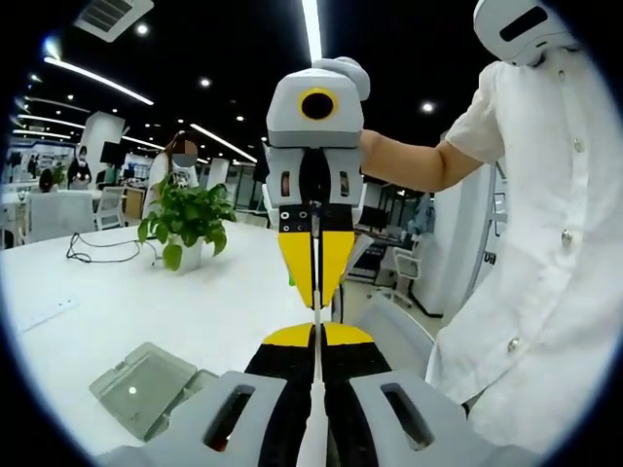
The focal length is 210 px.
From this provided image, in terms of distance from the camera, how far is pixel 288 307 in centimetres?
54.9

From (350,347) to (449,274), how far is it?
96.18 inches

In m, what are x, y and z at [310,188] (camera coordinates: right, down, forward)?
(-0.005, -0.035, 0.162)

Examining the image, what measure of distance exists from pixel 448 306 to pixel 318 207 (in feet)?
8.362

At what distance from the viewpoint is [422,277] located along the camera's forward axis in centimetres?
239.2

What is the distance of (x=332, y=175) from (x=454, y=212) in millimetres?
2444

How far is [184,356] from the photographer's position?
0.257 m

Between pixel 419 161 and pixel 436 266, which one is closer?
pixel 419 161

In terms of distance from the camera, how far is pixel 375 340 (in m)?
0.316

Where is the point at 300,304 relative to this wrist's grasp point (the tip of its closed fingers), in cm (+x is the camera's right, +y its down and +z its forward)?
(-5.1, 15.6, 46.9)

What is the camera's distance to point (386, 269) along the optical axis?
9.461ft

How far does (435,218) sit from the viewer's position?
239.8cm

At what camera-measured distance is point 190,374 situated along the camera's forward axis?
201 millimetres

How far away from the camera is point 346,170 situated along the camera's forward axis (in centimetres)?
15.7

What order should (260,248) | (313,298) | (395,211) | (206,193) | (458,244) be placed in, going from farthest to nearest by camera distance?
(395,211) → (458,244) → (260,248) → (206,193) → (313,298)

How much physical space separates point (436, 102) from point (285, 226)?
10.986ft

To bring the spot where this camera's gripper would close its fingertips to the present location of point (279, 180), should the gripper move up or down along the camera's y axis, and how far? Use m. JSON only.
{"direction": "up", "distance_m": 0.097}

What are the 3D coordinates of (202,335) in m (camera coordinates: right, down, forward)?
(-0.231, 0.210, 0.333)

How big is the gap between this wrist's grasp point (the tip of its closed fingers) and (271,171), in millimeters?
118

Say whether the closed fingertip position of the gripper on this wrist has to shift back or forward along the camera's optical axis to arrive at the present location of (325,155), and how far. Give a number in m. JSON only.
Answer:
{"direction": "forward", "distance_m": 0.047}

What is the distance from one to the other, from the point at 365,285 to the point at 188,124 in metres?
5.324

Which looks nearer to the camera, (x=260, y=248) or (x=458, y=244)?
(x=260, y=248)

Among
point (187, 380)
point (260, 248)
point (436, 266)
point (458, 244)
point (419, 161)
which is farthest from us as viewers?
point (436, 266)

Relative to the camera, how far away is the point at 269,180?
0.488ft

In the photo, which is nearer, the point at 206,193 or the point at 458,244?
the point at 206,193

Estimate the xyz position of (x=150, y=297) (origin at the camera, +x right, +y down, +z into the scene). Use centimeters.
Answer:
(-42.3, 16.6, 37.6)

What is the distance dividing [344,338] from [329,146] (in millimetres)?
144
